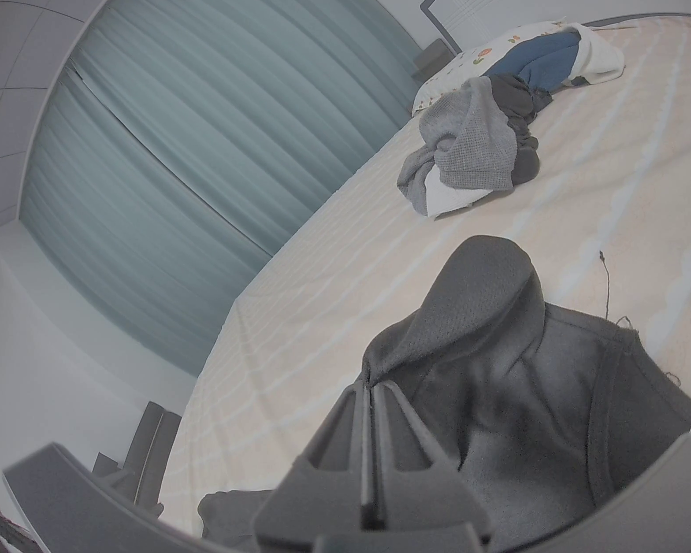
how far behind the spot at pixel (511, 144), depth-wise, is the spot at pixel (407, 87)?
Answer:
Approximately 99 cm.
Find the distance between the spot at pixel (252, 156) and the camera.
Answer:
Approximately 123 cm.
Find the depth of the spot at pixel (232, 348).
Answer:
Approximately 70 cm.
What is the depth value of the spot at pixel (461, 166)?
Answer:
Approximately 22 cm.
